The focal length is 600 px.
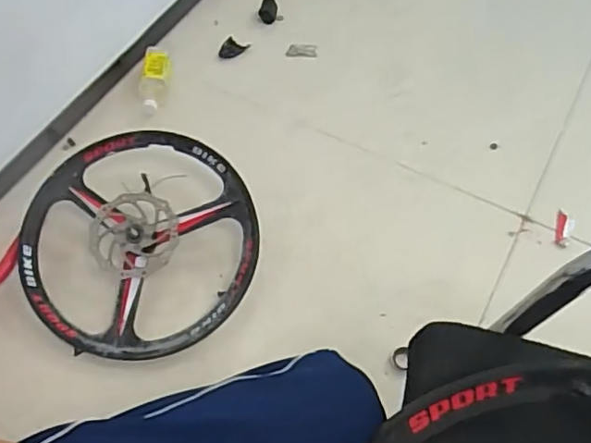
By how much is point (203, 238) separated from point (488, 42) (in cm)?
86.9

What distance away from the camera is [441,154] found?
1.258 metres

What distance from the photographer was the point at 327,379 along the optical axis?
511mm

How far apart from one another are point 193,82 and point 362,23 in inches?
18.20

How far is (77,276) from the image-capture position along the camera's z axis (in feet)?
3.639

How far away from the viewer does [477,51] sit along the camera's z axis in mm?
1472

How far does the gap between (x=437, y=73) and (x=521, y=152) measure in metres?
0.296

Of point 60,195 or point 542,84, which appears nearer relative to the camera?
point 60,195

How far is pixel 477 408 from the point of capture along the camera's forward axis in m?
0.483

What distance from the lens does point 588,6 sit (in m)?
1.525

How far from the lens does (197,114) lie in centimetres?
130.6

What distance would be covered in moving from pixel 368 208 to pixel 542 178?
37.4cm

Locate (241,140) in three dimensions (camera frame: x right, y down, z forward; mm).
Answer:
(-112, -171, 1278)

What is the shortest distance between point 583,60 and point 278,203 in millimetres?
829

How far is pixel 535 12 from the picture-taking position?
1528mm

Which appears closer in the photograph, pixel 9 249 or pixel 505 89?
pixel 9 249

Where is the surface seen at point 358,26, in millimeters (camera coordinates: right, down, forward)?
(158, -485, 1513)

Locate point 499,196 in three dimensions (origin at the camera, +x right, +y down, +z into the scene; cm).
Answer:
(41.1, -5.0, 118.9)

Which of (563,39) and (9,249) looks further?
(563,39)

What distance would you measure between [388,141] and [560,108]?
0.399 m

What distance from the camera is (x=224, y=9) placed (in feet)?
5.018
